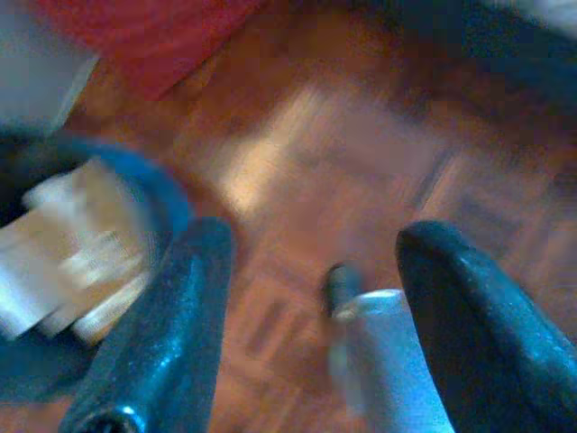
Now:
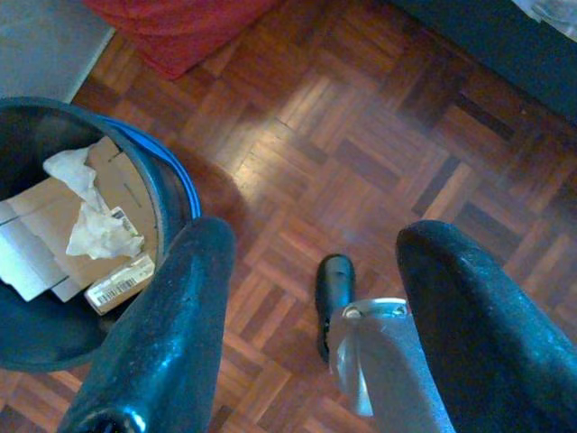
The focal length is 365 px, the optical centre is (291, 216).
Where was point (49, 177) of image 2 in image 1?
[39, 204]
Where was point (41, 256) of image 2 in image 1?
[34, 286]
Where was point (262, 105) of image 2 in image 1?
[251, 116]
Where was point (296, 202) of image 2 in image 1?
[290, 210]
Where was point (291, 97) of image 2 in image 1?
[277, 106]
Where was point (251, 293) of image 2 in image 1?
[253, 307]
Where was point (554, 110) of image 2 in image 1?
[544, 94]
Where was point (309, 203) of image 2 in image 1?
[304, 210]
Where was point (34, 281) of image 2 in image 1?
[31, 309]
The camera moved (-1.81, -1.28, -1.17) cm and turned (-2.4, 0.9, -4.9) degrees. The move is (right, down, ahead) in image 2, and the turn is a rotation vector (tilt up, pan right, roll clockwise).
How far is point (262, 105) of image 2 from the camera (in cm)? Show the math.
Match in image 1: (251, 116)
Lens distortion: small
Corrected for the turn = (251, 116) rotated by (2.4, -0.9, 4.9) degrees = (254, 96)
Shift in y = 96 - 105 = -9 px, too small to triangulate
Estimated depth ≈ 65.5 cm
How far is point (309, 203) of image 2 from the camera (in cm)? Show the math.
Match in image 1: (304, 210)
Lens distortion: small
Corrected for the turn = (304, 210) rotated by (2.4, -0.9, 4.9) degrees = (299, 196)
Shift in x = 299 - 309 = -10 px
Pixels from centre = 299 - 291 = 8 px
Depth = (focal length × move right - pixels from centre × move ahead) / shift = (365 × (-1.81) - 8 × (-1.17)) / (-10) = (-660.65 - (-9.36)) / (-10) = -651.29 / (-10) = 65.1 cm
